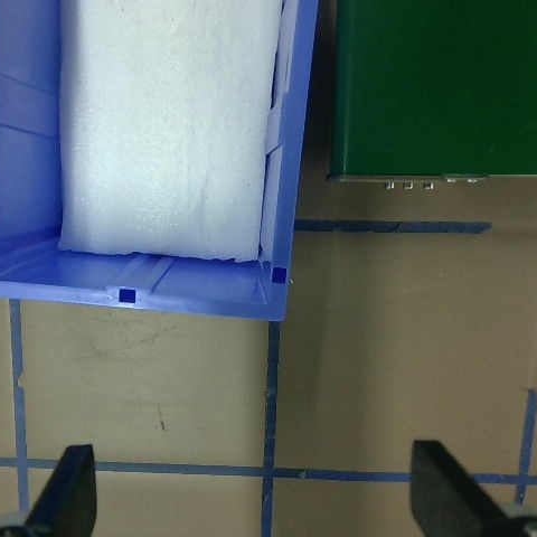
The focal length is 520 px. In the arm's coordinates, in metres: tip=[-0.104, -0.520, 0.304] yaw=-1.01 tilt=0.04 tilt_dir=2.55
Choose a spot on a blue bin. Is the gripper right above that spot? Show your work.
Blue bin: at (18, 263)
Going straight down, the gripper lands at: (236, 289)
Error right in the picture ≈ -0.153 m
Error up in the picture ≈ 0.040 m
Picture right, in the arm's axes = (cos(yaw), sin(yaw)) = (cos(-1.01), sin(-1.01)) = (0.532, -0.847)
Picture up, in the arm's axes = (-sin(yaw), cos(yaw)) = (0.847, 0.532)
Move = error right · picture right + error up · picture up = -0.153 · (0.532, -0.847) + 0.040 · (0.847, 0.532) = (-0.048, 0.151) m
Goal = tip + move = (-0.104, -0.520) + (-0.048, 0.151) = (-0.152, -0.369) m
Distance to move = √((-0.048)² + 0.151²) = 0.158 m
Lined up (within 0.02 m)? 0.158 ≥ 0.02, so no
